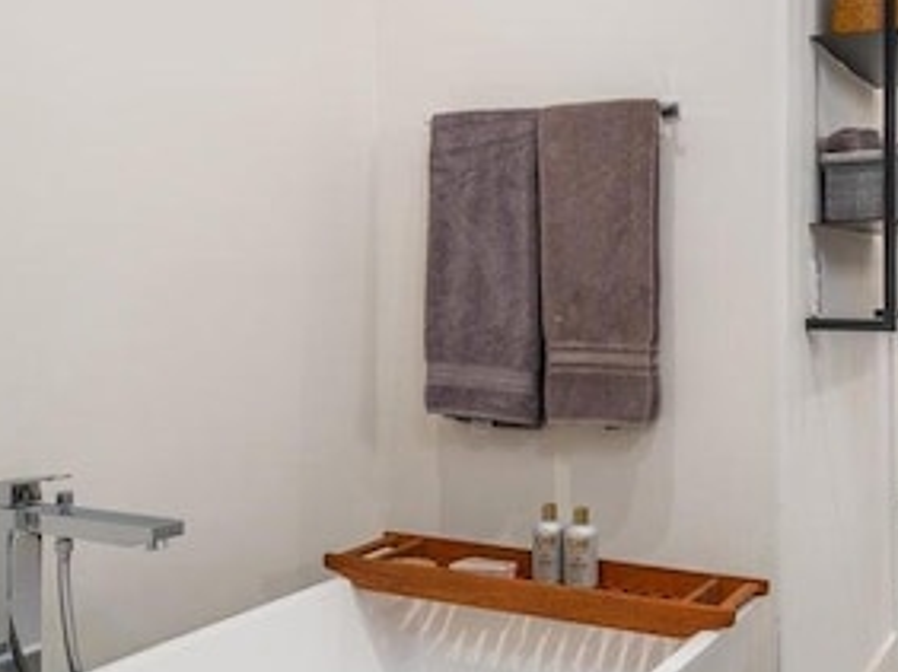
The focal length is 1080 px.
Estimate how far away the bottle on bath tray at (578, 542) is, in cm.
201.9
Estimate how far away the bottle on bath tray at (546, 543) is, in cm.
203.7
